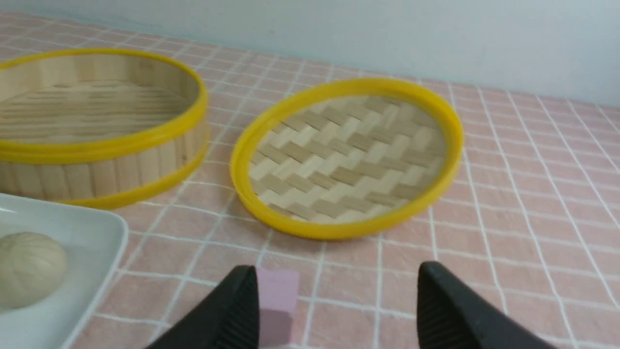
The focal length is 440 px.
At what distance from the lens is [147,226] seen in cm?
37.2

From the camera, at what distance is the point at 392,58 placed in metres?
0.722

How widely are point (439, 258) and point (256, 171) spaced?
0.193m

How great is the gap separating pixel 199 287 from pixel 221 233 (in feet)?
0.199

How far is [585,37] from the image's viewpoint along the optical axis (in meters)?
0.657

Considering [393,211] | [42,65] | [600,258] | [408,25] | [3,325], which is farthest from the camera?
[408,25]

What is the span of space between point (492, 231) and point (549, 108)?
0.353 m

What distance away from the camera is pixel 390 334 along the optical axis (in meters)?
0.308

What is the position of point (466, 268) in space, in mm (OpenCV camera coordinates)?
(123, 72, 370)

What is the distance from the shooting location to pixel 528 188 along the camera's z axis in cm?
48.1

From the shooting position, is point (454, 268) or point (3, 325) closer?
point (3, 325)

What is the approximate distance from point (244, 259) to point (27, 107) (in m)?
0.303

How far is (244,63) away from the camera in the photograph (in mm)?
691

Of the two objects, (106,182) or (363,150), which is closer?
(106,182)

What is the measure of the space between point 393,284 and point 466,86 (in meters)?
0.471

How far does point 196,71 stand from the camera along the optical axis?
64.6cm

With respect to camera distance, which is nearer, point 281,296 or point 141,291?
point 281,296

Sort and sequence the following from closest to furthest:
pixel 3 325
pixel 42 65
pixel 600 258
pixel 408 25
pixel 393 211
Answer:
pixel 3 325, pixel 393 211, pixel 600 258, pixel 42 65, pixel 408 25

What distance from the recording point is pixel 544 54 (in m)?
0.682

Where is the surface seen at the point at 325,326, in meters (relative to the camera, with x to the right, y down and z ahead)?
(0.004, 0.101, 0.308)

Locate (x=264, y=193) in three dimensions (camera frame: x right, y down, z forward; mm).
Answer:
(-52, 11, 416)

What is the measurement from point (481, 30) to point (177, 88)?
0.461 m

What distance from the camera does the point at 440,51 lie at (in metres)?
0.703
